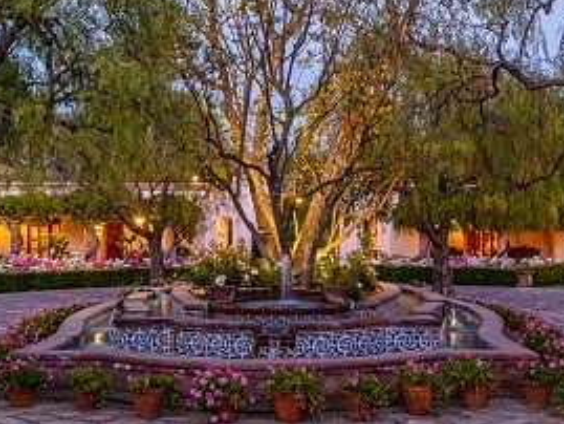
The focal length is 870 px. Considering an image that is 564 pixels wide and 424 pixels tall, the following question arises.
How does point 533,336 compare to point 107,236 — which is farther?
point 107,236

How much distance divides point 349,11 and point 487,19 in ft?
20.6

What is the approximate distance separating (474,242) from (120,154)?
38533 mm

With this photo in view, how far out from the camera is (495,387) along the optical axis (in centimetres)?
977

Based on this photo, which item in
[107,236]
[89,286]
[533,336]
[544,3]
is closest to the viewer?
[544,3]

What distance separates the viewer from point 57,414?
9070mm

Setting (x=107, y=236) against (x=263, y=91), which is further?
(x=107, y=236)

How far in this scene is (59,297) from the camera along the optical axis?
1056 inches

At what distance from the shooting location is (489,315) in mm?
14137

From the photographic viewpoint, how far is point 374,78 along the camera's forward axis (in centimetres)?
1471

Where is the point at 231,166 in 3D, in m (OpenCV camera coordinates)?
(-0.98, -0.87, 16.87)

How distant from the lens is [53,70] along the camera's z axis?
8.49 m

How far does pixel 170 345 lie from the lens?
396 inches

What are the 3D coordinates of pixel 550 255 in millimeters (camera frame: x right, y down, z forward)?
(13668, 2202, 44047)

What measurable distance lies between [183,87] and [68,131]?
5171 mm

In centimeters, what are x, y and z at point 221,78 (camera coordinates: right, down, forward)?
(-107, -234, 1534)

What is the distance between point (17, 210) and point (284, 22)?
23.3 metres

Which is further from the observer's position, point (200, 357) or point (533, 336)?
point (533, 336)

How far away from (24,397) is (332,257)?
470 inches

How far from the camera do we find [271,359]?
940 centimetres

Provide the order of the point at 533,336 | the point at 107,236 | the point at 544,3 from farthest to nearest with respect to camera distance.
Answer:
the point at 107,236 → the point at 533,336 → the point at 544,3

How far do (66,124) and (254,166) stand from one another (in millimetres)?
6549

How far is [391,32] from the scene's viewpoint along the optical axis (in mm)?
14128
